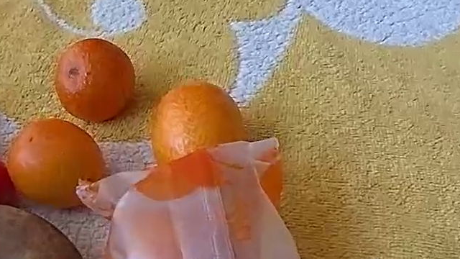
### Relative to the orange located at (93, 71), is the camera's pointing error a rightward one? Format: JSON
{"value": "yes"}

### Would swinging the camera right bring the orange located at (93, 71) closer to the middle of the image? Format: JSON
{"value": "no"}

